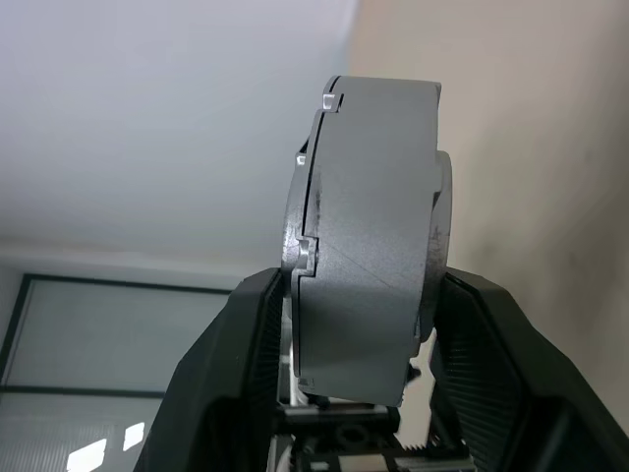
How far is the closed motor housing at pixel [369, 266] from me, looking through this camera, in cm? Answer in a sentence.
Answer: In this image, the depth of the closed motor housing at pixel [369, 266] is roughly 8 centimeters.
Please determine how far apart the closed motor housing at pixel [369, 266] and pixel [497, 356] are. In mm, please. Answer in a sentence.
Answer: Going straight from the closed motor housing at pixel [369, 266] to pixel [497, 356] covers 30 millimeters.
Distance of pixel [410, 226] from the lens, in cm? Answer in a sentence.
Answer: Looking through the camera, pixel [410, 226] is about 8 centimeters away.
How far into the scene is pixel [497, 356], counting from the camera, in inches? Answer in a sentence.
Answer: The distance from the camera to pixel [497, 356] is 3 inches.
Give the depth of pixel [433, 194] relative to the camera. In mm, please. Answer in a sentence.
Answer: Pixel [433, 194] sits 84 millimeters from the camera.
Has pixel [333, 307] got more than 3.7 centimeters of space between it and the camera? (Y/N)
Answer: Y
